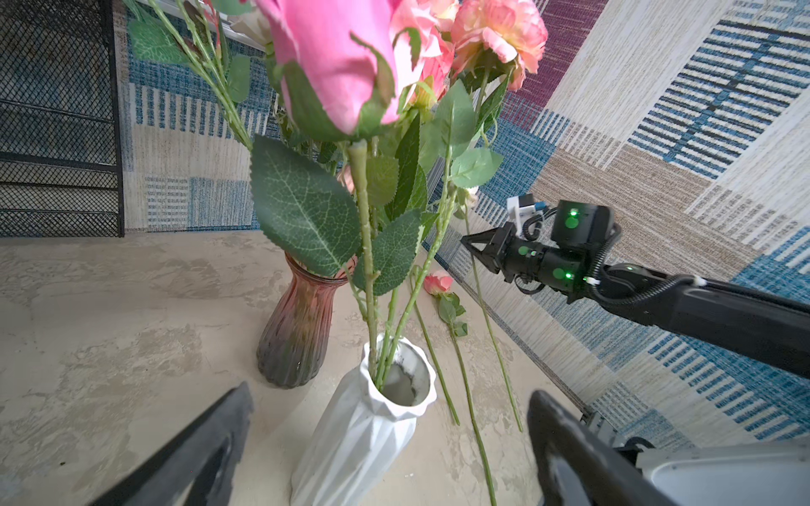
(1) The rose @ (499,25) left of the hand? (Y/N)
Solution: N.
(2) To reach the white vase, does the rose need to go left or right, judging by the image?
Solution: left
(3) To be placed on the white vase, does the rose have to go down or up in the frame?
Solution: down
